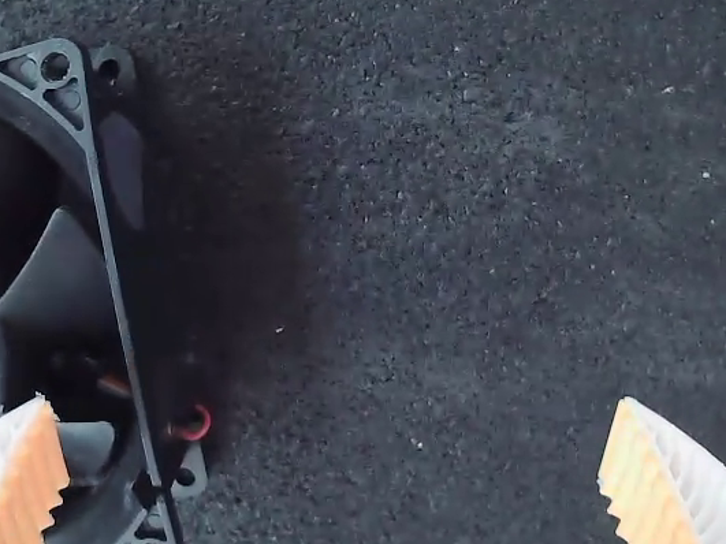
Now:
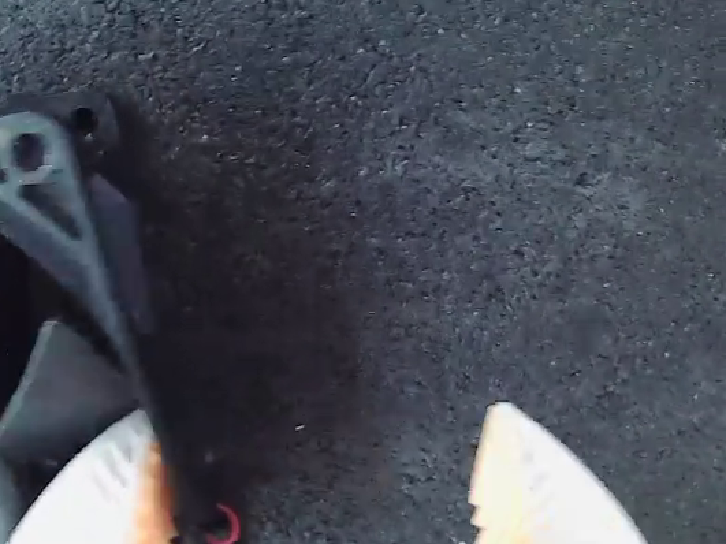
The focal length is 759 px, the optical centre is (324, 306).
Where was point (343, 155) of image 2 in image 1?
[320, 100]
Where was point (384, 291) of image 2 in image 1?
[350, 209]
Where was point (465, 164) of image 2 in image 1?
[415, 106]
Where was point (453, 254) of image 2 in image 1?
[406, 178]
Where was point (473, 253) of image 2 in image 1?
[422, 177]
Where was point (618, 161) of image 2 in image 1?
[539, 103]
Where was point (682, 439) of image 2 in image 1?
[615, 347]
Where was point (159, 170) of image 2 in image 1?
[178, 111]
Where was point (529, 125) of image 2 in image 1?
[465, 75]
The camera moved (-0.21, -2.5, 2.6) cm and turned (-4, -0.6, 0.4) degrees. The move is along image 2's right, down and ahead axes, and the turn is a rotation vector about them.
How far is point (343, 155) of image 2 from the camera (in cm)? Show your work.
Match in image 1: (320, 100)
Lens distortion: too large to triangulate
Depth by eye ~ 10.1 cm
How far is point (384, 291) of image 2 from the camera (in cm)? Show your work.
Match in image 1: (350, 209)
Lens distortion: small
Corrected for the turn = (350, 209) rotated by (4, 0.6, -0.4) degrees = (357, 154)
Disparity in y = 154 - 291 = -137 px
Pixels from centre = 154 - 306 = -152 px
Depth = (focal length * move down - pixels from centre * move ahead) / disparity = (759 * (-2.5) - (-152) * 2.6) / (-137) = (-1897.5 - (-395.2)) / (-137) = -1502.3 / (-137) = 11.0 cm
